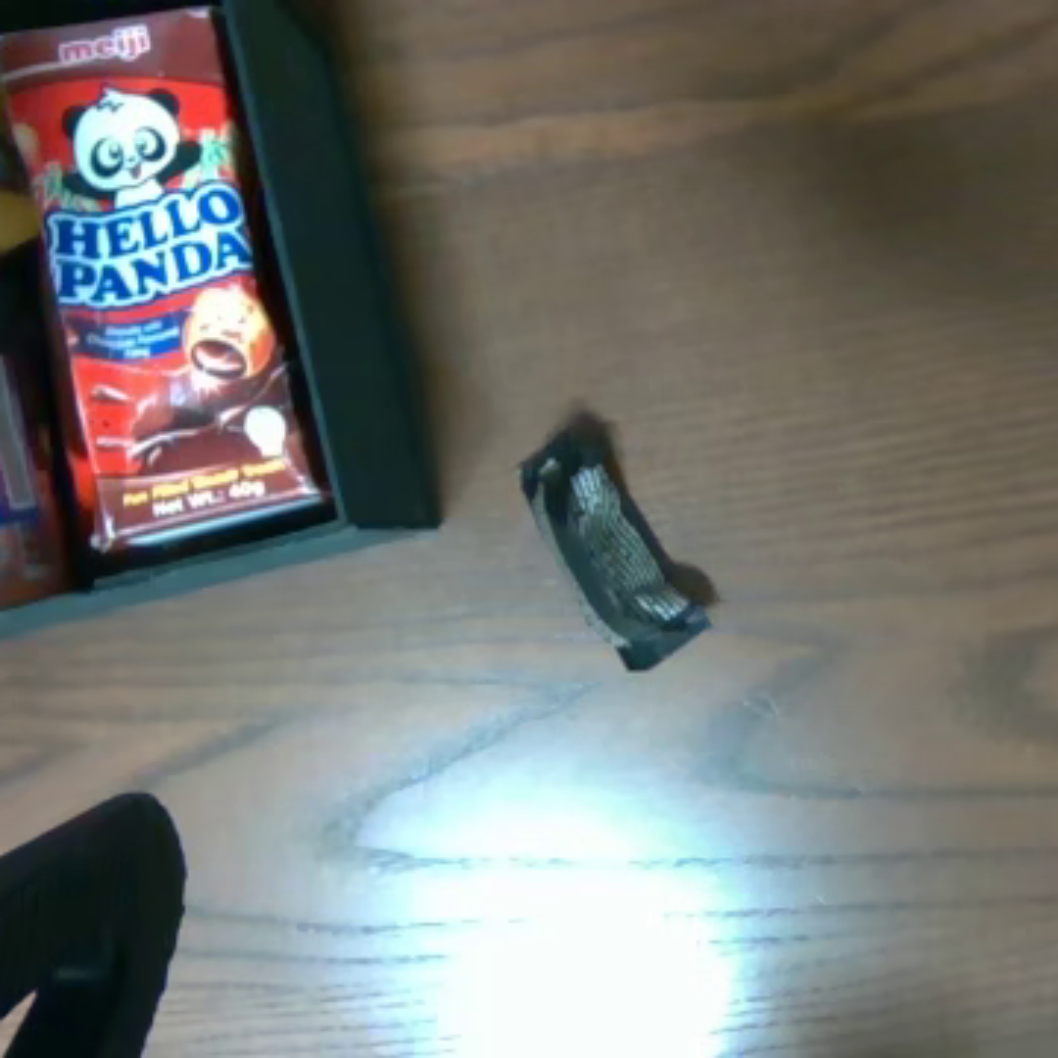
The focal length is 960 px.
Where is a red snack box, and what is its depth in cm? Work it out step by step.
Pixel: (189, 465)
Edge pixels: (55, 295), (249, 250)
Size in pixels = √((249 - 55)² + (295 - 250)²) = 199 px
True size ≈ 5.3 cm
Depth = focal length · true size / size in pixels = 960 · 5.3 / 199 = 25.6 cm
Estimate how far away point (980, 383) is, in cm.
32.3
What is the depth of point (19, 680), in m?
0.352
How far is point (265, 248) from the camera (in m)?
0.260
